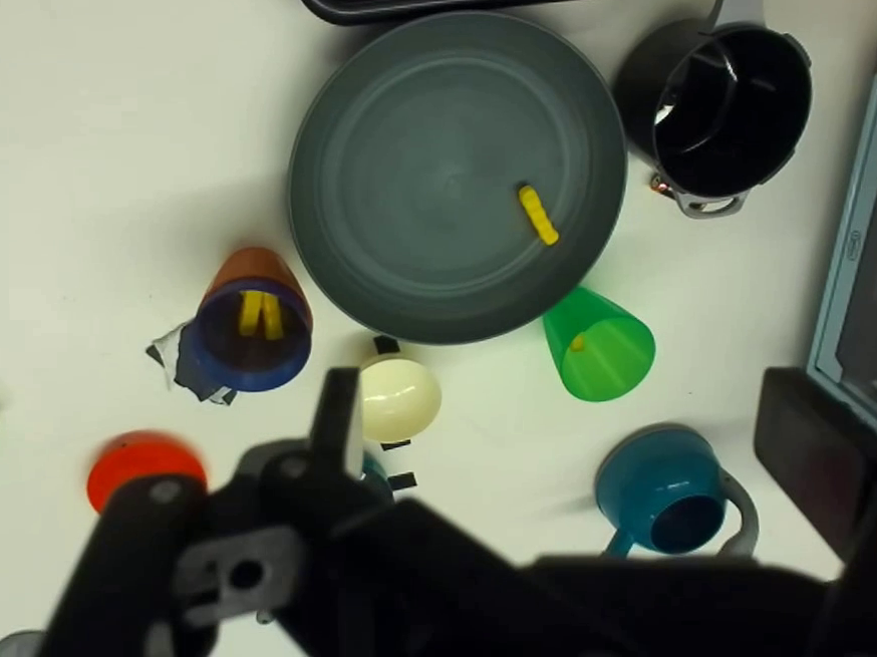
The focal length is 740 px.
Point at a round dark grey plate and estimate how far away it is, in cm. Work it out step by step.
Location: (429, 154)
Opposite edges: (325, 292), (588, 62)
Span in pixels = √((588 − 325)² + (292 − 62)²) = 349 px
Physical span ≈ 24.6 cm
Depth = focal length × physical span ÷ span in pixels = 740 × 24.6 ÷ 349 = 52.2 cm
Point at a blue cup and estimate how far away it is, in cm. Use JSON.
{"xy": [255, 372], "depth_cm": 49.1}
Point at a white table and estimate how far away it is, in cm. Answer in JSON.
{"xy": [18, 207], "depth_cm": 50.9}
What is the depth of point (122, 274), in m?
0.545
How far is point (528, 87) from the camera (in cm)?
52.9
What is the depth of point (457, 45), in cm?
49.9
